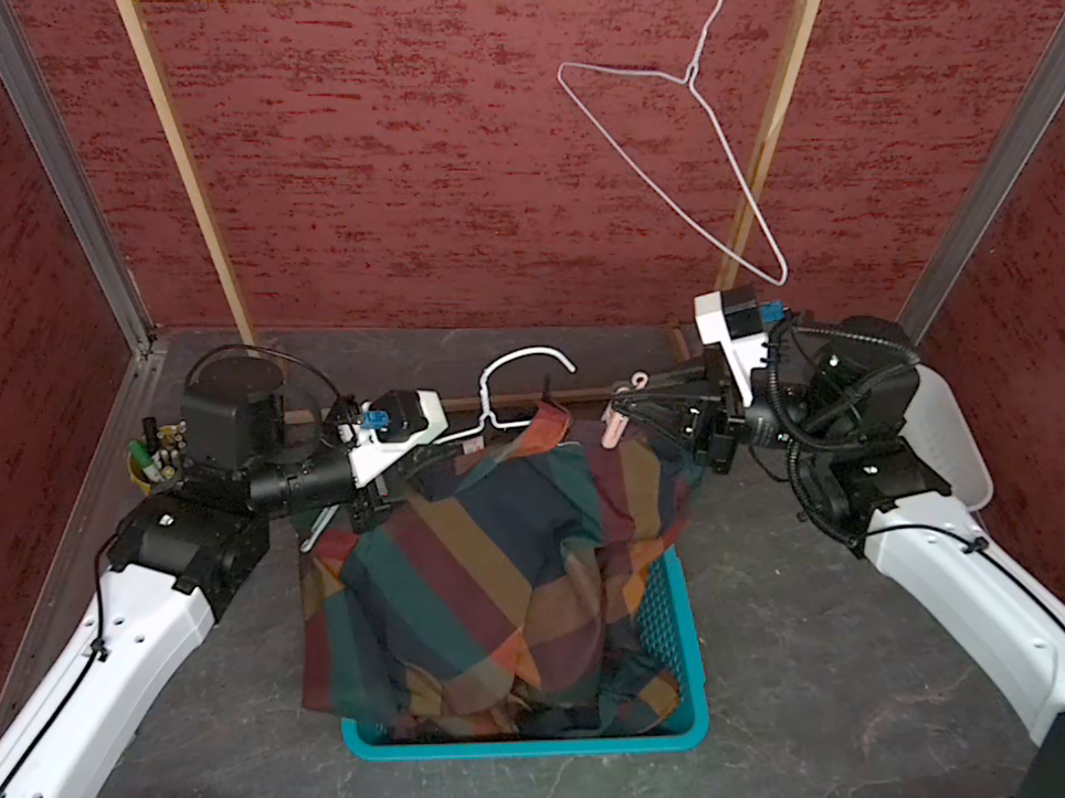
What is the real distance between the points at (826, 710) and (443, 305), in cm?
74.9
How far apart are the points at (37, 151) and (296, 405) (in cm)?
68.2
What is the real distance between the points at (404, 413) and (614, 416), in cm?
21.7
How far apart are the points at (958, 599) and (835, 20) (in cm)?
67.5
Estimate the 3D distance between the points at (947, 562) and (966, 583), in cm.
1.9
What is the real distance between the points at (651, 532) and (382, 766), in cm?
38.0
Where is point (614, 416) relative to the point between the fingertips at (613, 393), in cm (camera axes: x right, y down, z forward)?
0.2, 2.0, 0.7
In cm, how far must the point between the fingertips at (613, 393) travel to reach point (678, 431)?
6.3
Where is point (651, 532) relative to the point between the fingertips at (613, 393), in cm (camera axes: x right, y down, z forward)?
4.2, 12.7, 4.6
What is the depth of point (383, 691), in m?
0.70
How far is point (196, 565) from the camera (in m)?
0.51
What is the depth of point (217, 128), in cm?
99.9
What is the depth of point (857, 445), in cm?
62.3
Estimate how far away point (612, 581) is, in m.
0.76
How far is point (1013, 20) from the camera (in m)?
0.90
